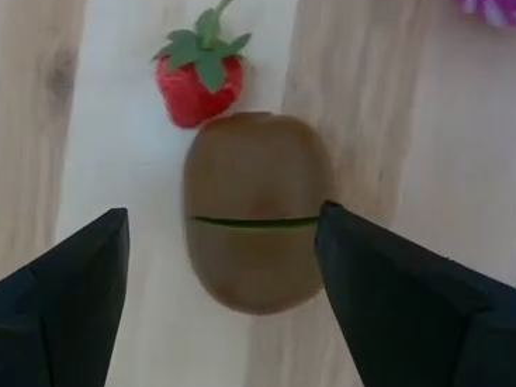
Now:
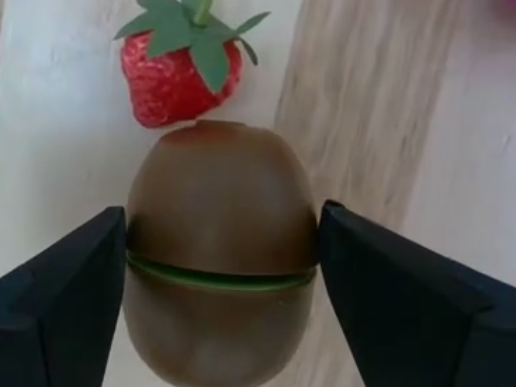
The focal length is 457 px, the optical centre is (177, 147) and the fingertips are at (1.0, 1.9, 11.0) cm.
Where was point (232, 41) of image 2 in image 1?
[233, 58]
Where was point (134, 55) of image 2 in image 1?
[162, 74]
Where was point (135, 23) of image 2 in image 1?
[163, 51]
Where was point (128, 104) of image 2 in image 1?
[165, 110]
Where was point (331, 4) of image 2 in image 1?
[317, 25]
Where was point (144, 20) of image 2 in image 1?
[168, 49]
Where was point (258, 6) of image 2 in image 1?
[259, 32]
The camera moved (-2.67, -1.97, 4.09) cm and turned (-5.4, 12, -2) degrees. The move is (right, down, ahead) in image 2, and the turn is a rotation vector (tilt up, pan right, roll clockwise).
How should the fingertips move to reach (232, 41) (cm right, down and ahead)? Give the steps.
Same point in image 1: (233, 58)
Lens distortion: small
Without the rotation = (233, 58) rotated by (5.4, -12, 2) degrees = (141, 13)
Disparity in x = 141 - 232 = -91 px
Pixels from centre = 141 - 177 = -36 px
Depth = (focal length × move right - pixels from centre × move ahead) / disparity = (457 × (-2.67) - (-36) × 4.09) / (-91) = (-1220.19 - (-147.24)) / (-91) = -1072.95 / (-91) = 11.8 cm
Right of the camera = (x - centre x) × depth / focal length = (232 - 177) × 11.8 / 457 = 1.4 cm
Down from the camera = (y - centre y) × depth / focal length = (41 - 147) × 11.8 / 457 = -2.7 cm
From the fingertips = (right, down, depth) - fingertips = (1.4, -2.7, 11.8) - (1.0, 1.9, 11.0) = (0.4, -4.6, 0.8) cm
If I closed now, would that point be between the fingertips? no
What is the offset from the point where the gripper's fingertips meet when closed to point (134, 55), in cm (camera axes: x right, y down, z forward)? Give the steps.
Same point in image 1: (162, 74)
Lens distortion: small
Without the rotation = (162, 74) rotated by (5.4, -12, 2) degrees = (66, 24)
Disparity in x = 66 - 134 = -68 px
Pixels from centre = 66 - 177 = -111 px
Depth = (focal length × move right - pixels from centre × move ahead) / disparity = (457 × (-2.67) - (-111) × 4.09) / (-68) = (-1220.19 - (-453.99)) / (-68) = -766.2 / (-68) = 11.3 cm
Right of the camera = (x - centre x) × depth / focal length = (134 - 177) × 11.3 / 457 = -1.1 cm
Down from the camera = (y - centre y) × depth / focal length = (55 - 147) × 11.3 / 457 = -2.3 cm
From the fingertips = (right, down, depth) - fingertips = (-1.1, -2.3, 11.3) - (1.0, 1.9, 11.0) = (-2.1, -4.2, 0.3) cm
If I closed now, would that point be between the fingertips? no
